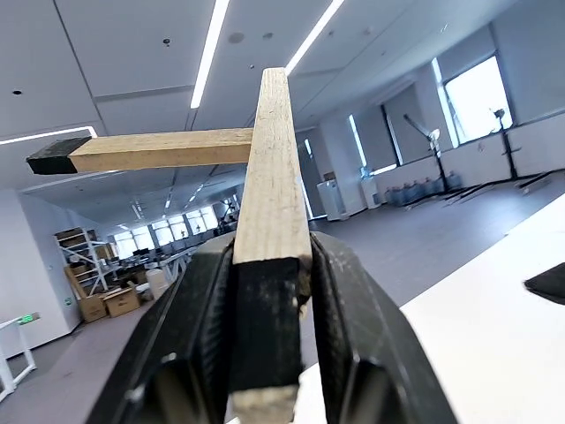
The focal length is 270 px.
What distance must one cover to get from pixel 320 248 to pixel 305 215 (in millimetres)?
16

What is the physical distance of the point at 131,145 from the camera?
0.483 ft

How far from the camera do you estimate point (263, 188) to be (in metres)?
0.099

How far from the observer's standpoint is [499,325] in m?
0.442

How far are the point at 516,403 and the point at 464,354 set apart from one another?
10.0 centimetres

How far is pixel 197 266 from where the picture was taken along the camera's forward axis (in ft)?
0.216

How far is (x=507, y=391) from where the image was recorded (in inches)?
12.90

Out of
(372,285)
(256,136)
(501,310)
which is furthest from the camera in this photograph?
(501,310)

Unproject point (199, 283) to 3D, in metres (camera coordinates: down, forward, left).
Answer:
(0.013, 0.062, 0.019)

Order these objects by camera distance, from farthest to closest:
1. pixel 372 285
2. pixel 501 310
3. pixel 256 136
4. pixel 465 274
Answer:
pixel 465 274, pixel 501 310, pixel 256 136, pixel 372 285

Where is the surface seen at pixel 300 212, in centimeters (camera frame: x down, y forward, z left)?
(-0.4, 8.8, -0.6)

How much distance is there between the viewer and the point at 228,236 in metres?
0.083

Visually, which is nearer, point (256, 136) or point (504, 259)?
point (256, 136)

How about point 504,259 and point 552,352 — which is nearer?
point 552,352

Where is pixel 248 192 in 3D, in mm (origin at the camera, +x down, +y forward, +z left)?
(-12, 98, 12)

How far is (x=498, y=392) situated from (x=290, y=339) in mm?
418

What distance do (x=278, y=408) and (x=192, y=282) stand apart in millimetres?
36

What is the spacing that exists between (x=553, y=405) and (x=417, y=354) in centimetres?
40.4

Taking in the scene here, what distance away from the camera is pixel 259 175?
0.346 ft

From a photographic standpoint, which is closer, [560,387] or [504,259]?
[560,387]

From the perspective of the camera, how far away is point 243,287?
7.0cm

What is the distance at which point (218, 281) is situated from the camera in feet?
0.209

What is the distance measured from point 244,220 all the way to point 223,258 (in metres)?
0.020
